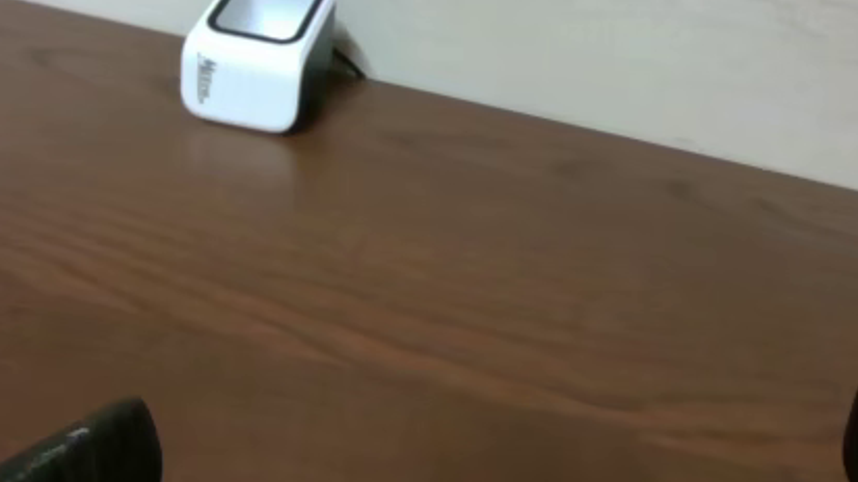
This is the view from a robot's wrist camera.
* **measured depth of the small white scanner (centimetres):** 48.1
* **left or right the small white scanner:** left
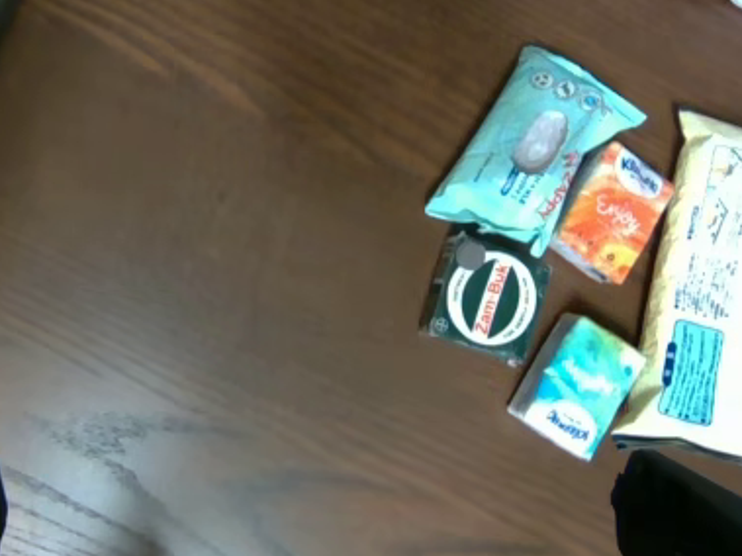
* **measured depth of the small orange packet (centimetres):** 38.0
* **left or right the small orange packet:** right
